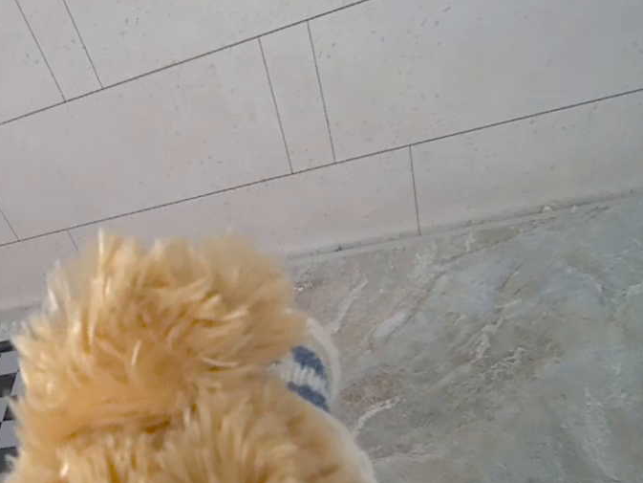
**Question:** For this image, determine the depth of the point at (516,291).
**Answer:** about 56.2cm

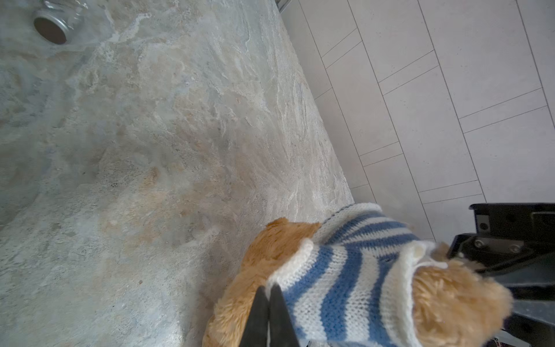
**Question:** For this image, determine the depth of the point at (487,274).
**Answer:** about 12.8cm

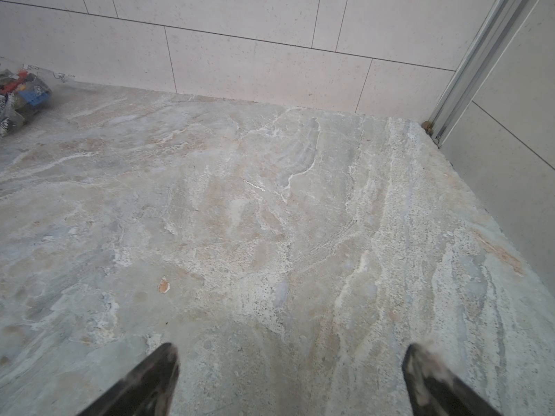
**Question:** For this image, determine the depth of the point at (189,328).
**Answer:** about 15.5cm

